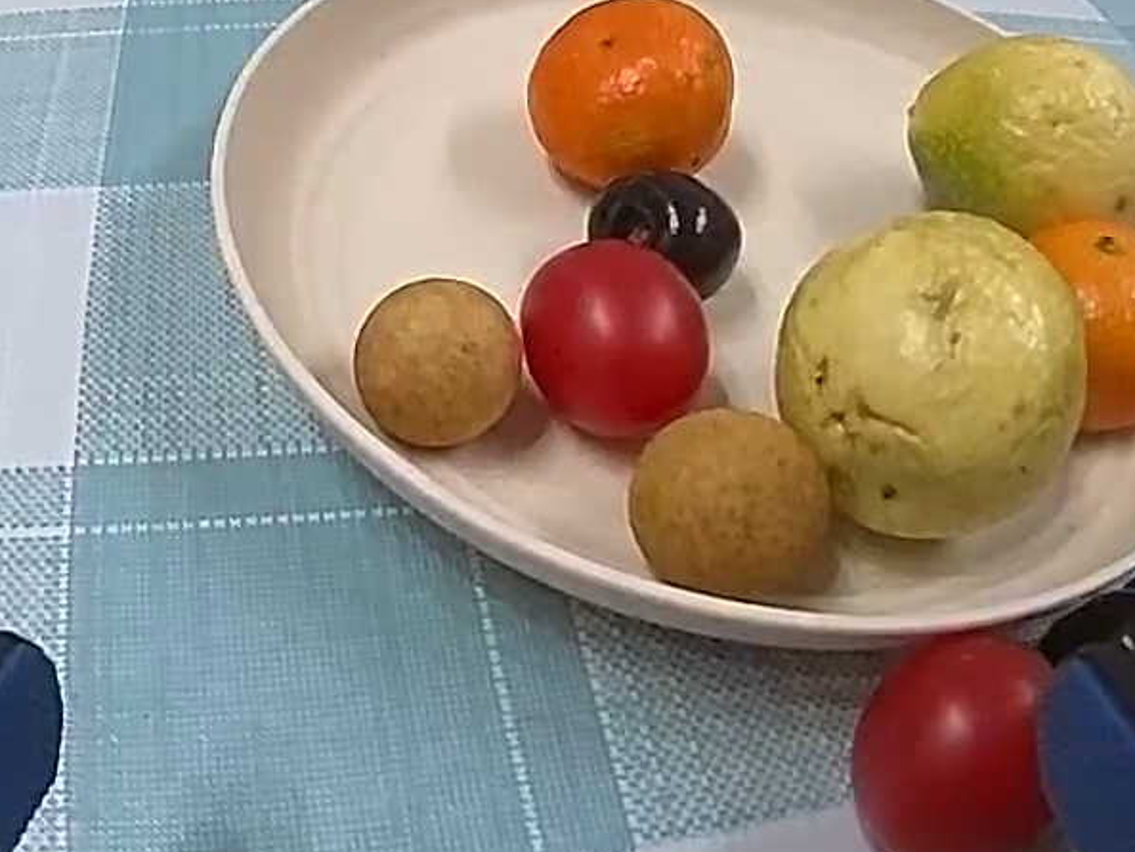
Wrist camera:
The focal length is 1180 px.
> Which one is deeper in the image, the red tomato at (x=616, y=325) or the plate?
The plate
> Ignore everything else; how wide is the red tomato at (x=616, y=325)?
About 0.027 metres
